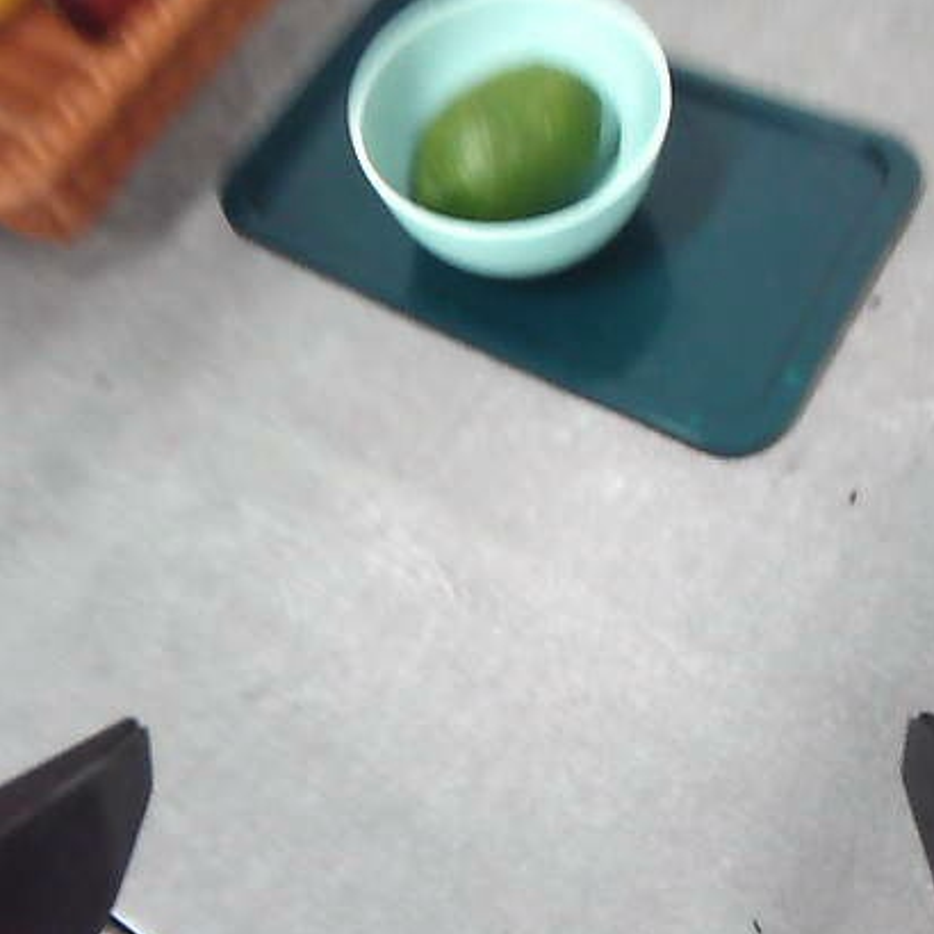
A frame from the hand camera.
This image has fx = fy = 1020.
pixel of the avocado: (509,144)
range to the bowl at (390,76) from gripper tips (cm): 33.8
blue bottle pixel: Not visible
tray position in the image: (782,258)
